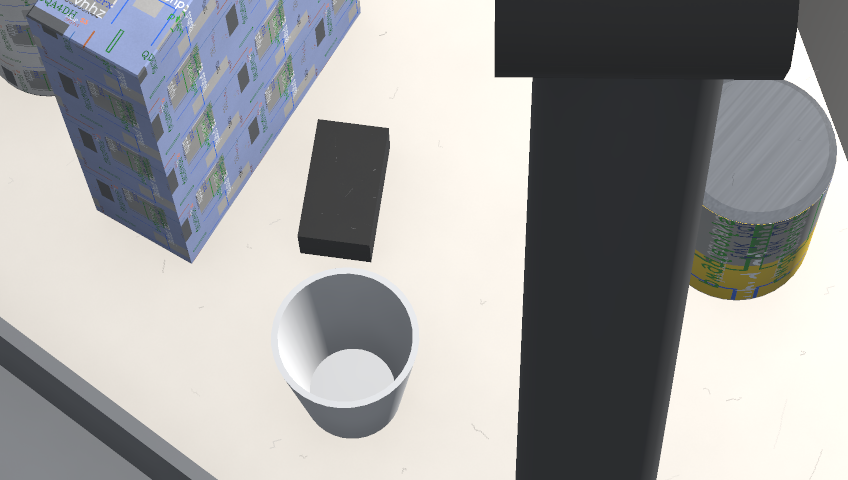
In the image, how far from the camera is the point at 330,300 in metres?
1.200

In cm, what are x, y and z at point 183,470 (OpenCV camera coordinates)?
(-10.7, 10.3, 115.4)

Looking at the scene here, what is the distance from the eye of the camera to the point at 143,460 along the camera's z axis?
119.8 cm

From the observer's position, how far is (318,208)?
1.254m

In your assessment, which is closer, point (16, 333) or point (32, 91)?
point (16, 333)

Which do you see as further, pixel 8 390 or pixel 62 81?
pixel 8 390

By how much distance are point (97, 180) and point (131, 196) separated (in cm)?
2.1

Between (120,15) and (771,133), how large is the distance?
0.302 metres

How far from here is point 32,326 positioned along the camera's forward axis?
1259mm

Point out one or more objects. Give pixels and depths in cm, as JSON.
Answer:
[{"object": "cup", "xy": [346, 349], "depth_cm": 124.8}, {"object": "can", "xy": [762, 188], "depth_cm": 116.0}]

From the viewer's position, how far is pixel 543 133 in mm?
722

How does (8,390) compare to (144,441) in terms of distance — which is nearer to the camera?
(144,441)

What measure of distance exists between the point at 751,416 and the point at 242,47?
302 mm

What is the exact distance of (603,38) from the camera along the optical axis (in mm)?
638

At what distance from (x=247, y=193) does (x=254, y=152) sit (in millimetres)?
24

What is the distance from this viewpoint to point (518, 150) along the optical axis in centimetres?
128.8

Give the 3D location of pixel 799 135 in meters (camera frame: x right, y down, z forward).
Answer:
(0.170, -0.047, 1.169)

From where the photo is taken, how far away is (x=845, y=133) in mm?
2178
